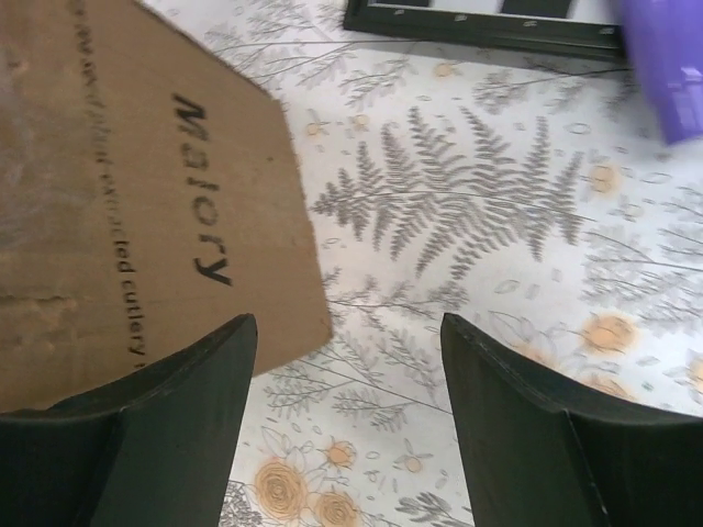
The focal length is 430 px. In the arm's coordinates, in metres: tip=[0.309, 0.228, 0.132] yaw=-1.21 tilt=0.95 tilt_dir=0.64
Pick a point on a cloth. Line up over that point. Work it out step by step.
Cloth: pixel (503, 189)
Spot straight below the gripper: (421, 305)
Error right in the image ≈ 0.048 m
Error up in the image ≈ 0.065 m
Image right, in the arm's axes = (cos(yaw), sin(yaw)) = (cos(-1.21), sin(-1.21)) = (0.353, -0.936)
Image up, in the arm's axes = (-sin(yaw), cos(yaw)) = (0.936, 0.353)
Move = error right × image right + error up × image up = 0.048 × (0.353, -0.936) + 0.065 × (0.936, 0.353) = (0.078, -0.022) m
Target = tip + move = (0.309, 0.228) + (0.078, -0.022) = (0.387, 0.206) m
Length of the move = √(0.078² + (-0.022)²) = 0.081 m
Already lined up (within 0.02 m)? 0.081 ≥ 0.02, so no
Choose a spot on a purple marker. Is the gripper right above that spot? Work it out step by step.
Purple marker: pixel (662, 27)
Spot straight below the gripper: (421, 305)
Error right in the image ≈ 0.112 m
Error up in the image ≈ 0.117 m
Image right, in the arm's axes = (cos(yaw), sin(yaw)) = (cos(-1.21), sin(-1.21)) = (0.353, -0.936)
Image up, in the arm's axes = (-sin(yaw), cos(yaw)) = (0.936, 0.353)
Move = error right × image right + error up × image up = 0.112 × (0.353, -0.936) + 0.117 × (0.936, 0.353) = (0.149, -0.064) m
Target = tip + move = (0.309, 0.228) + (0.149, -0.064) = (0.458, 0.164) m
Length of the move = √(0.149² + (-0.064)²) = 0.162 m
Lined up (within 0.02 m)? 0.162 ≥ 0.02, so no
